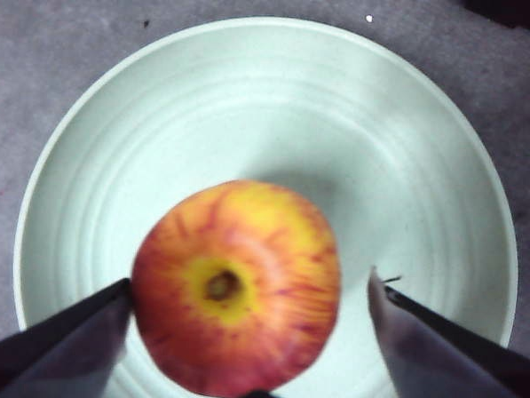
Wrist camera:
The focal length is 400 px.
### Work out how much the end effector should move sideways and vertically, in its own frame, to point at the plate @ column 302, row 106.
Right by 2.2 cm, up by 5.2 cm.

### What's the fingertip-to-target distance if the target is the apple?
Roughly 2.6 cm.

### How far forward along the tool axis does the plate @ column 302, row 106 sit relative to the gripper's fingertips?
Roughly 7.0 cm.

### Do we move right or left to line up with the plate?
Right.

